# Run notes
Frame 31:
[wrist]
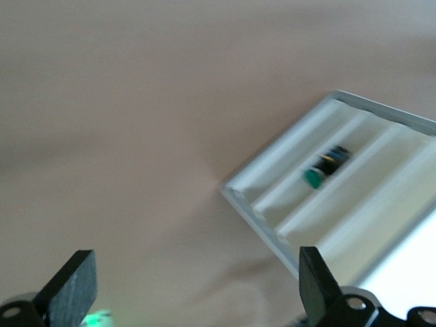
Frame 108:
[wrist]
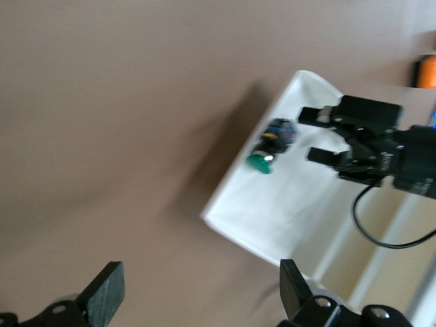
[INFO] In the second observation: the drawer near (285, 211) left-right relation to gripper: Right
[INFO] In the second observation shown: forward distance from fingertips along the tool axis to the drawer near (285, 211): 30.8 centimeters
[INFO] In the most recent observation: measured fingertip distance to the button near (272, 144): 23.8 centimeters
